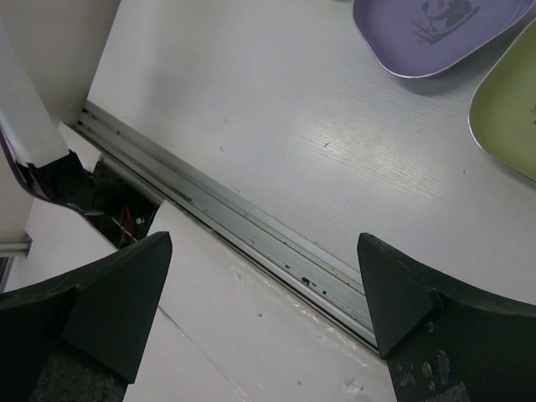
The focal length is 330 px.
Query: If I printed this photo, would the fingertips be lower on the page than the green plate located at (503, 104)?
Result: Yes.
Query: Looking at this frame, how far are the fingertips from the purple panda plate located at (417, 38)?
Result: From the end effector fingertips to the purple panda plate located at (417, 38) it is 30 cm.
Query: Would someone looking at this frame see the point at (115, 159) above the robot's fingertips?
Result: Yes.
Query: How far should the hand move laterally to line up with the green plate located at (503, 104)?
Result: Relative to the jaws, the side-to-side position of the green plate located at (503, 104) is 21 cm to the right.
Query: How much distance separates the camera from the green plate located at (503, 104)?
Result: The camera depth at the green plate located at (503, 104) is 29 cm.
